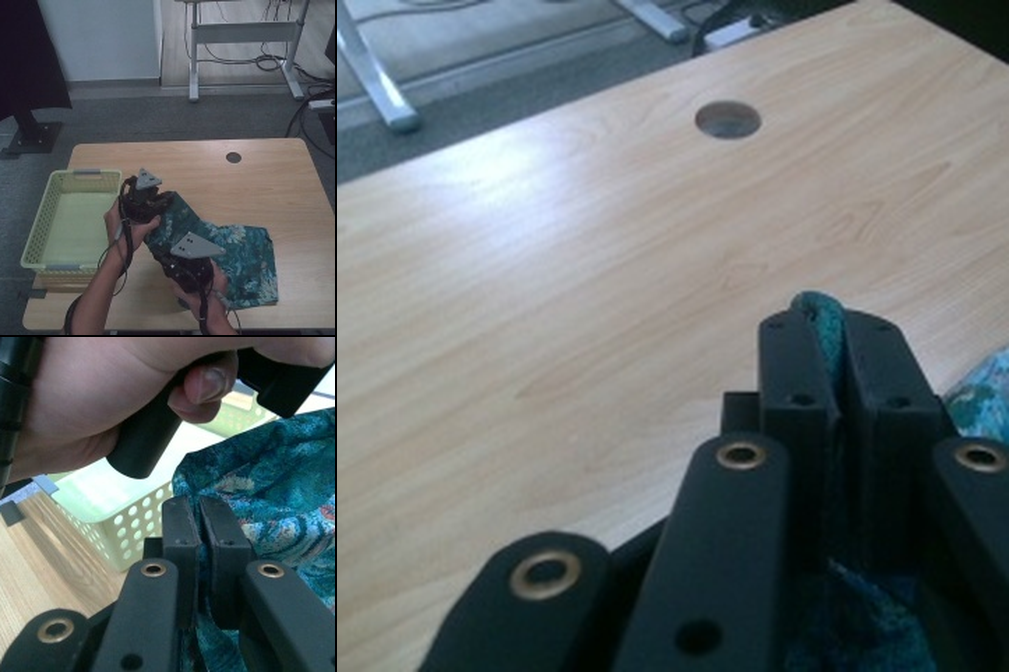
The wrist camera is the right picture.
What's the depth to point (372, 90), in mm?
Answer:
~1573 mm
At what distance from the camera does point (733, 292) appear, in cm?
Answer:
~34.6 cm
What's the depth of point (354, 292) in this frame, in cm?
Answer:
~36.3 cm
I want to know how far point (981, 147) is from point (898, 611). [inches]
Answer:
~16.9 in
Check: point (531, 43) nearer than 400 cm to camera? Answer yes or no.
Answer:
yes
